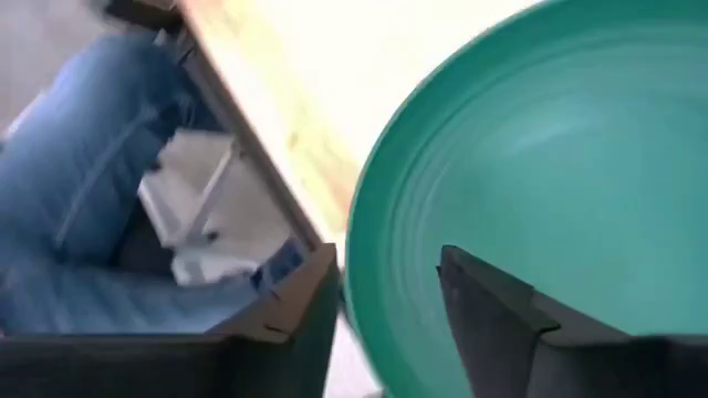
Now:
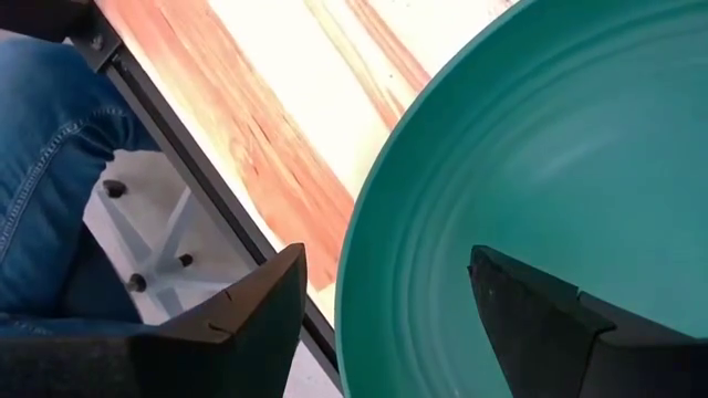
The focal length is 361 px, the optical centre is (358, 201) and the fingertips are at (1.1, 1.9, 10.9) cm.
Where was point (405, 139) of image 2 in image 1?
[404, 123]
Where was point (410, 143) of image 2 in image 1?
[406, 124]
